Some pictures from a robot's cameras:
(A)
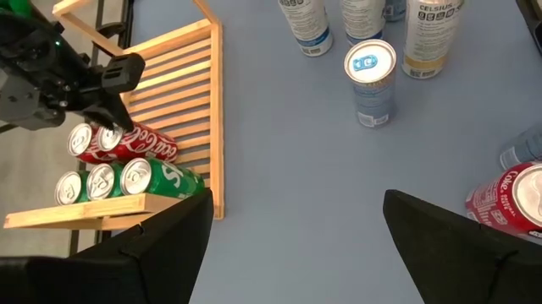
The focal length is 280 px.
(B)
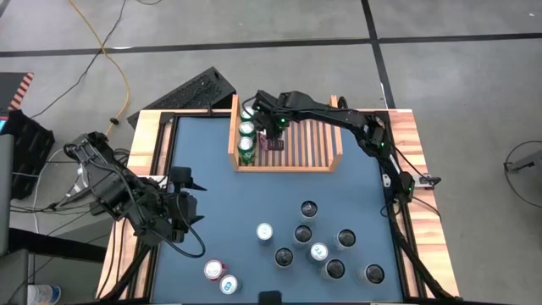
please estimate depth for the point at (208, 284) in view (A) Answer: Its depth is about 42.2 cm.
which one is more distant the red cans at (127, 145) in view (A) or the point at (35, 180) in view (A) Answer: That would be the point at (35, 180) in view (A).
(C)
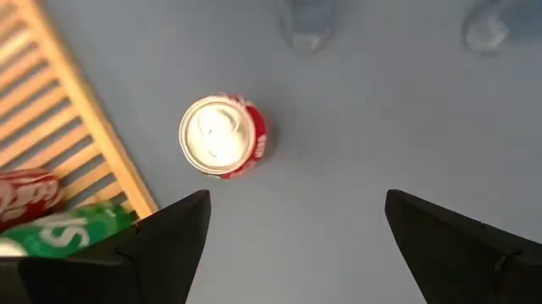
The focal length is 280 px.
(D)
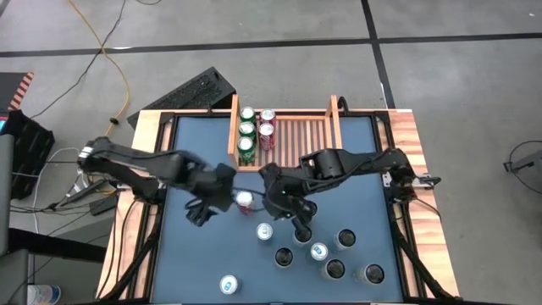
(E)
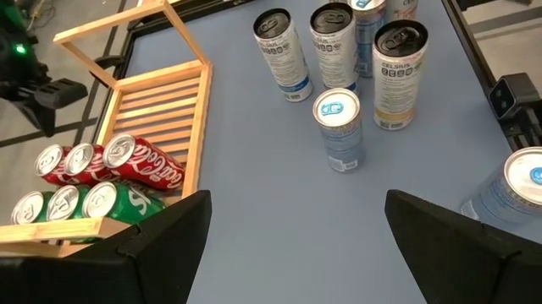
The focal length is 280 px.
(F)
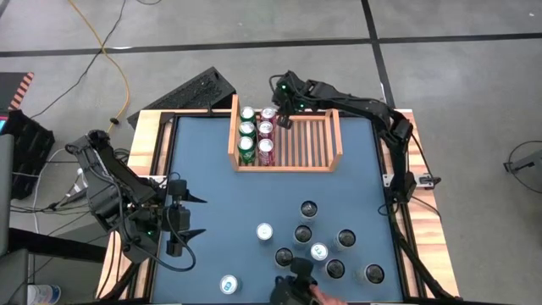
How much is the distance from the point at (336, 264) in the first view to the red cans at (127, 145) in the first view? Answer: Looks like 34.1 cm.
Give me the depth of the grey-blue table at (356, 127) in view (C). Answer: Roughly 28.9 cm from the viewpoint.
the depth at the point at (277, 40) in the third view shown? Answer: Roughly 29.5 cm from the viewpoint.
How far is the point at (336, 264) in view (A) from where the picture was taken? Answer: 36.4 cm, roughly.
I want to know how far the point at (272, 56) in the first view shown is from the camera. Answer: Somewhere near 49.6 cm.
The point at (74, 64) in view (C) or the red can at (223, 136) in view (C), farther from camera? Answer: It would be the point at (74, 64) in view (C).
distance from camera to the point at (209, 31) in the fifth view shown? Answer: The point at (209, 31) in the fifth view shown sits about 66.2 cm away.
